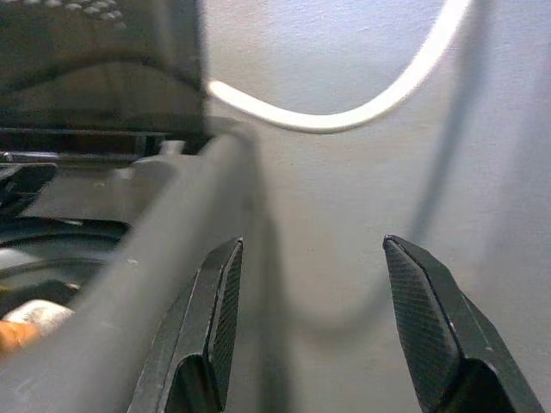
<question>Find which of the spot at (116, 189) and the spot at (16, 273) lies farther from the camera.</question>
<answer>the spot at (16, 273)</answer>
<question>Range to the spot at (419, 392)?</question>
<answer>about 0.085 m</answer>
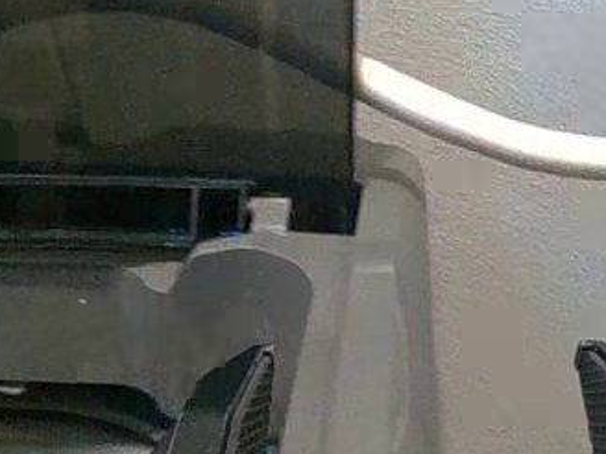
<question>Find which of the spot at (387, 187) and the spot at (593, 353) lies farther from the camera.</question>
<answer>the spot at (387, 187)</answer>
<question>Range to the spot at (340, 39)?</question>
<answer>about 0.295 m</answer>
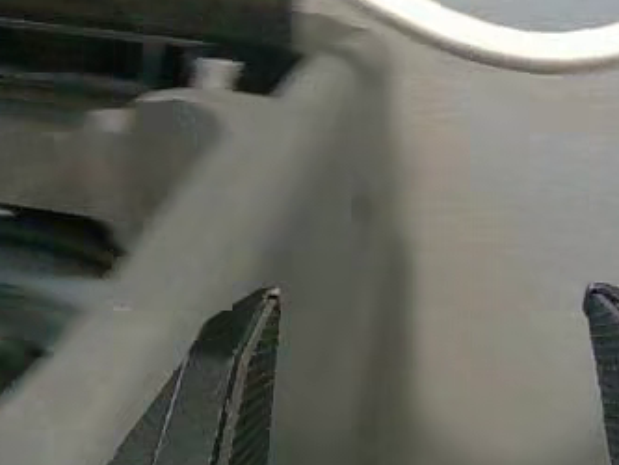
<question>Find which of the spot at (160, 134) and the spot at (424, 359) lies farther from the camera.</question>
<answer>the spot at (424, 359)</answer>
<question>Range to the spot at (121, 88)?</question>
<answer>about 0.367 m</answer>
